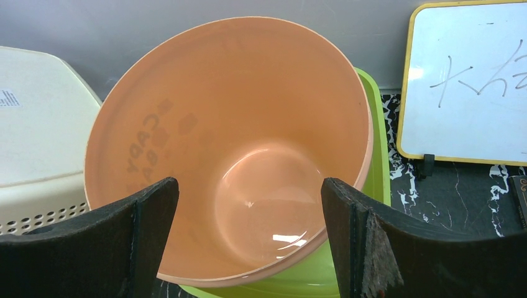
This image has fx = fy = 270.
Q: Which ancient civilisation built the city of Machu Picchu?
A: The Inca
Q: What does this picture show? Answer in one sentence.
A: A gripper's two black fingers are in front of a large peach-orange container, with a green one behind it.
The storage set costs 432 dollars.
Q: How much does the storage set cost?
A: The storage set costs 432 dollars.
Q: gripper pushed 420 millimetres where it points... still short of the bucket at [236, 123]? Return a boolean.
A: false
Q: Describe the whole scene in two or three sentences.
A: A large peach-orange container is tilted towards the camera, with a bright green one partly hidden behind it. A white item with small holes is on the left, and a whiteboard with a yellow edge and dark handwriting is on the right. Two black gripper fingers reach in from the bottom, and the surface on the right is dark with pale vein-like marks.
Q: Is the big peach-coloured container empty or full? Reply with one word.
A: Empty
